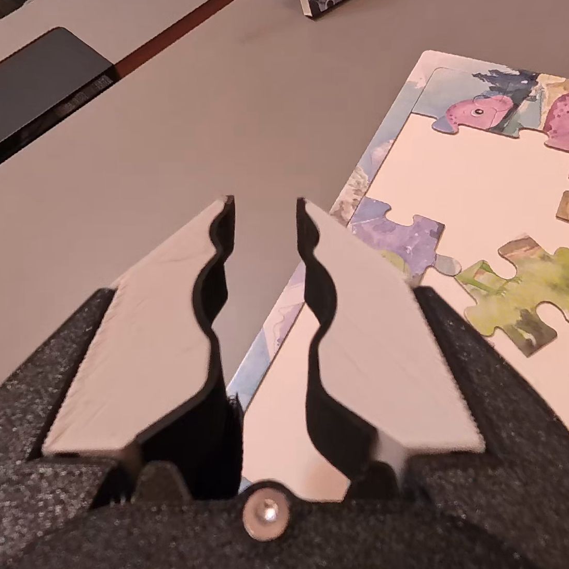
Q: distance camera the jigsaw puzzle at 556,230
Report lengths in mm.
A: 217 mm
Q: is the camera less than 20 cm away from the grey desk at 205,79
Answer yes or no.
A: no
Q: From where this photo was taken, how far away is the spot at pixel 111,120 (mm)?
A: 292 mm
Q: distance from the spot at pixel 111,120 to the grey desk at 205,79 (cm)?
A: 7.6 cm
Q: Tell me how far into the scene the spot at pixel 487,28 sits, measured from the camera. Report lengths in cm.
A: 28.1 cm
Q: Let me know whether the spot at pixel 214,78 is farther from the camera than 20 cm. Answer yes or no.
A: yes
